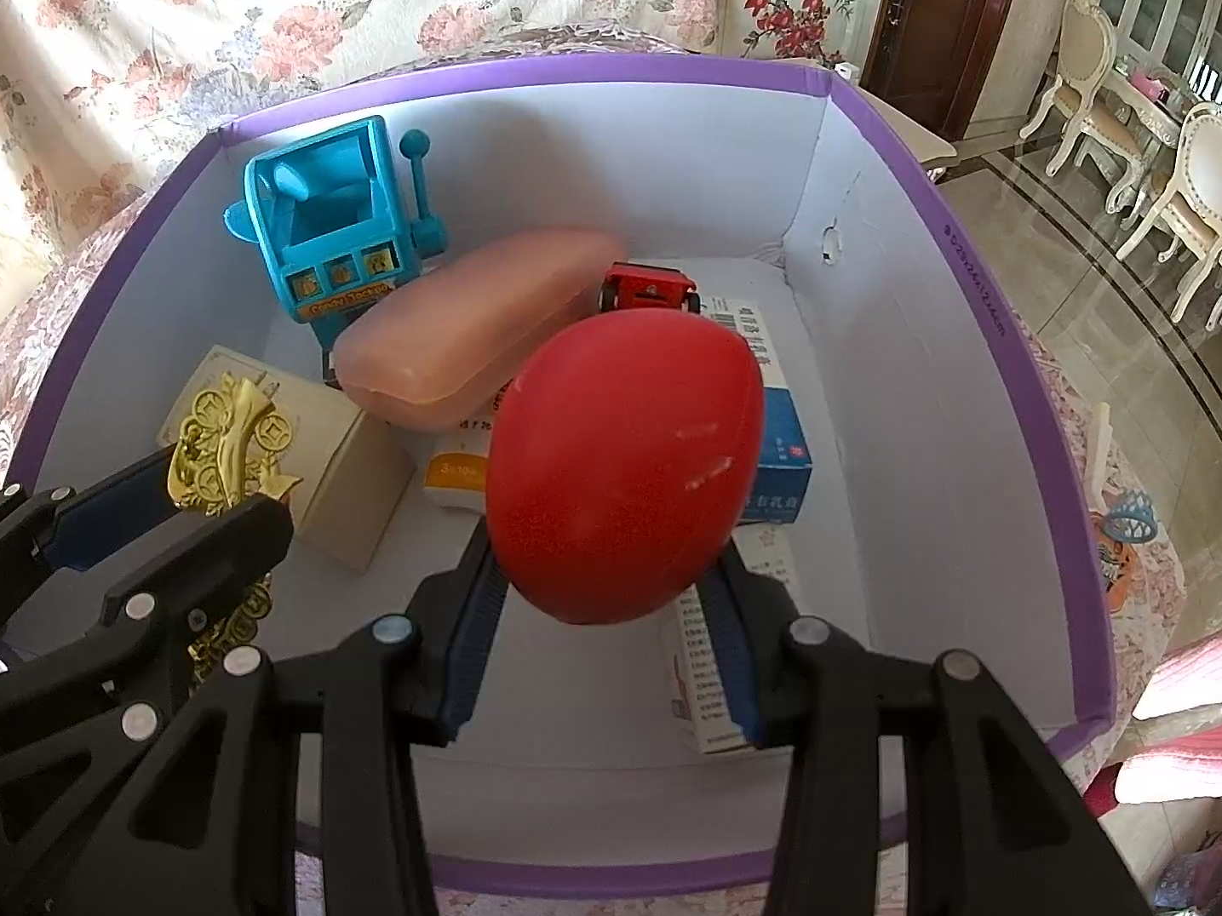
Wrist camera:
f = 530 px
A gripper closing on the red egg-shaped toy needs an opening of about 0.048 m.
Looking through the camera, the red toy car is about 0.189 m away.
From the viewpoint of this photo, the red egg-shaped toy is 0.084 m away.
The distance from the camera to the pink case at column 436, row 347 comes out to 0.144 m.
